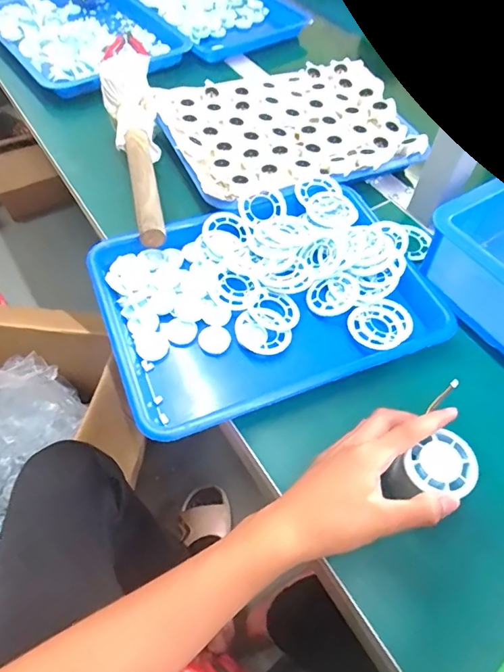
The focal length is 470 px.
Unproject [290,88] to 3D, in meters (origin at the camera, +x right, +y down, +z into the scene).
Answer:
(0.058, -0.374, 0.710)

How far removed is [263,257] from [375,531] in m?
0.306

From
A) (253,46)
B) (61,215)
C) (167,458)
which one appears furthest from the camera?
(61,215)

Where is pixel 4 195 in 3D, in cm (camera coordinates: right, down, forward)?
(-77.0, -43.8, 146.1)

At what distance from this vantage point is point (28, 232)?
1415 mm

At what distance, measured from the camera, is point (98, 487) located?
0.645 meters

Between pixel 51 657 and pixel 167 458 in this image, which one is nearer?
pixel 51 657

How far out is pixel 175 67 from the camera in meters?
0.792

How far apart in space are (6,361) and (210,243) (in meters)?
0.547

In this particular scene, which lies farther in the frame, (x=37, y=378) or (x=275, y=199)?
(x=37, y=378)

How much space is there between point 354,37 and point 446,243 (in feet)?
4.060

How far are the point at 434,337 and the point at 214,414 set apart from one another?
0.236m

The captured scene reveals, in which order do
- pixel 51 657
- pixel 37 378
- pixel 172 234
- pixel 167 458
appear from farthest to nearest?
pixel 167 458, pixel 37 378, pixel 172 234, pixel 51 657

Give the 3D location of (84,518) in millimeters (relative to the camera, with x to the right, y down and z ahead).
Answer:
(-227, 247, 636)

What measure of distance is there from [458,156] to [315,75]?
31.7 centimetres

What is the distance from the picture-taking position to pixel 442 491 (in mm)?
356

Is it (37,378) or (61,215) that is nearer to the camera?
(37,378)

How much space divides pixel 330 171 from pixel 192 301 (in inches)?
10.31

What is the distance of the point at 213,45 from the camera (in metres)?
0.848

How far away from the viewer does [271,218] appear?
1.832 ft

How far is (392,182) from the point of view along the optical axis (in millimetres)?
649

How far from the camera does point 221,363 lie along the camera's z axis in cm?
47.0

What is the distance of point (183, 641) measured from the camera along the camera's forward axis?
32.7 cm
